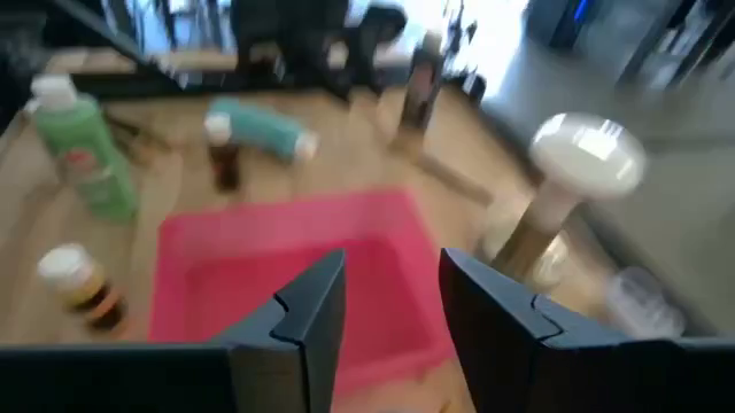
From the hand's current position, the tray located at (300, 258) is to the left.
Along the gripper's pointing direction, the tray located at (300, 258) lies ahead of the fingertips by 274 millimeters.
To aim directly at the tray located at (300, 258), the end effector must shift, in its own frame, down.
